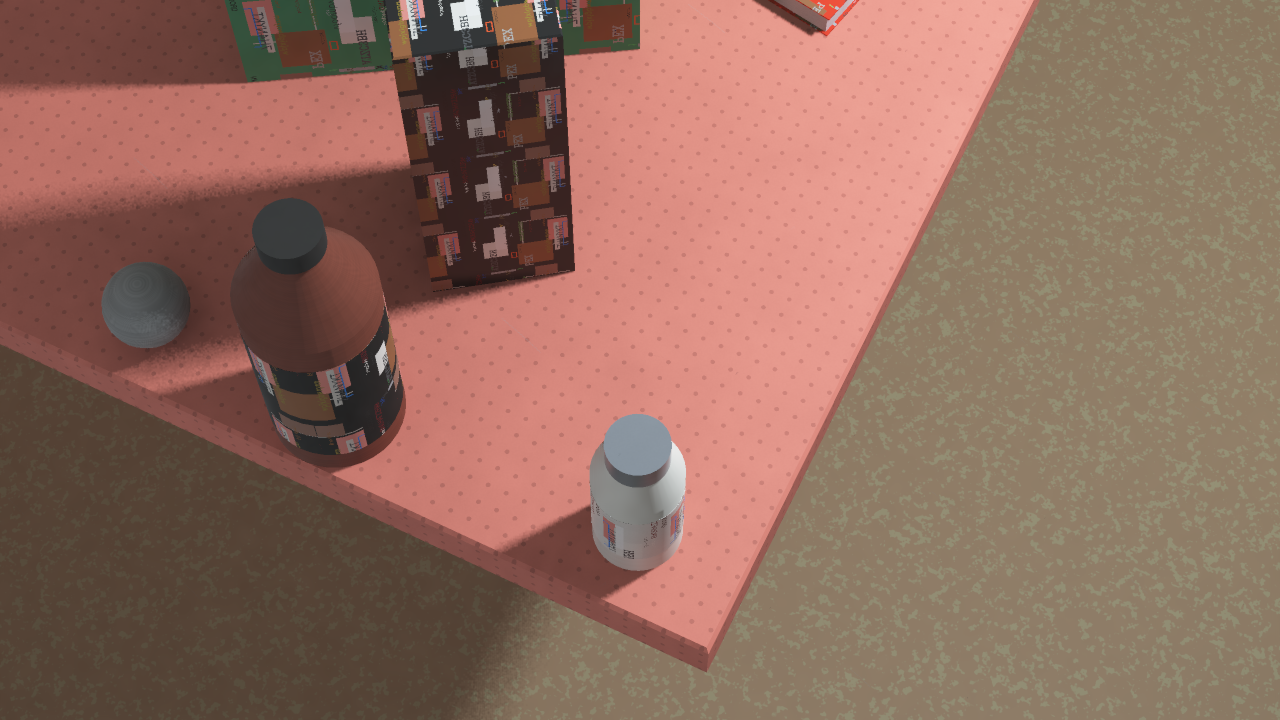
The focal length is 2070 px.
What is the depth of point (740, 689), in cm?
159.9
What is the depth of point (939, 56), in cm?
112.0
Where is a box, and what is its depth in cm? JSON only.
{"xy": [485, 136], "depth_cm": 93.6}
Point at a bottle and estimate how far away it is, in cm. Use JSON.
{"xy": [318, 337], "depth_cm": 89.8}
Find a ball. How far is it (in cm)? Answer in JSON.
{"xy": [145, 305], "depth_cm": 100.2}
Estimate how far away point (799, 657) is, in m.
1.611
